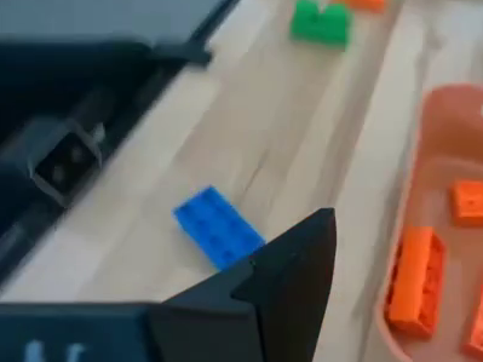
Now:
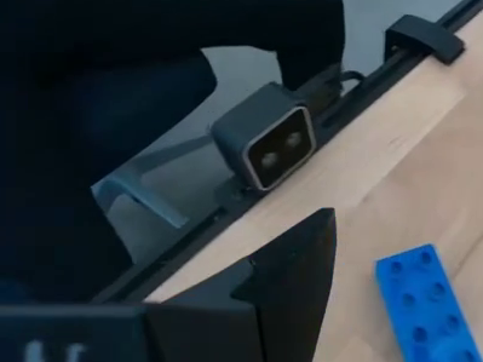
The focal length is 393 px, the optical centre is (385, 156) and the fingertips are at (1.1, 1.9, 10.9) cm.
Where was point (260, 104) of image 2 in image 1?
[33, 133]
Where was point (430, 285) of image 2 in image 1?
[214, 209]
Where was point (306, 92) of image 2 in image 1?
[76, 117]
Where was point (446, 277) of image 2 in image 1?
[230, 205]
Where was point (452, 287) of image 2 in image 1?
[237, 210]
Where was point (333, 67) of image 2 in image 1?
[91, 94]
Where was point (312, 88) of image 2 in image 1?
[80, 113]
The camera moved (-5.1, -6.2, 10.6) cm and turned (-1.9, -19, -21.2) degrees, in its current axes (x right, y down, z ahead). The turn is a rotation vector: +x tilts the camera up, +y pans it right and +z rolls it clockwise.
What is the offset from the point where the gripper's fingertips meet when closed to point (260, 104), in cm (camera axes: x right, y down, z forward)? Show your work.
In image 1: (33, 133)
Lens distortion: small
Without the rotation = (33, 133) rotated by (1.9, 19, 21.2) degrees = (242, 44)
Disparity in y = 44 - 104 = -60 px
Pixels from centre = 44 - 156 = -112 px
Depth = (focal length * move down - pixels from centre * move ahead) / disparity = (393 * (-6.2) - (-112) * 10.6) / (-60) = (-2436.6 - (-1187.2)) / (-60) = -1249.4 / (-60) = 20.8 cm
Right of the camera = (x - centre x) * depth / focal length = (260 - 385) * 20.8 / 393 = -6.6 cm
Down from the camera = (y - centre y) * depth / focal length = (104 - 156) * 20.8 / 393 = -2.8 cm
From the fingertips = (right, down, depth) - fingertips = (-6.6, -2.8, 20.8) - (1.1, 1.9, 10.9) = (-7.7, -4.7, 9.9) cm
If I closed now, would that point be between the fingertips? no
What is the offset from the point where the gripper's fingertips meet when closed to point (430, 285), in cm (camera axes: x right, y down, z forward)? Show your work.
In image 1: (214, 209)
Lens distortion: small
Without the rotation = (214, 209) rotated by (1.9, 19, 21.2) degrees = (347, 155)
Disparity in y = 155 - 285 = -130 px
Pixels from centre = 155 - 156 = -1 px
Depth = (focal length * move down - pixels from centre * move ahead) / disparity = (393 * (-6.2) - (-1) * 10.6) / (-130) = (-2436.6 - (-10.6)) / (-130) = -2426 / (-130) = 18.7 cm
Right of the camera = (x - centre x) * depth / focal length = (430 - 385) * 18.7 / 393 = 2.1 cm
Down from the camera = (y - centre y) * depth / focal length = (285 - 156) * 18.7 / 393 = 6.1 cm
From the fingertips = (right, down, depth) - fingertips = (2.1, 6.1, 18.7) - (1.1, 1.9, 10.9) = (1.0, 4.2, 7.8) cm
If I closed now, would that point be between the fingertips? no
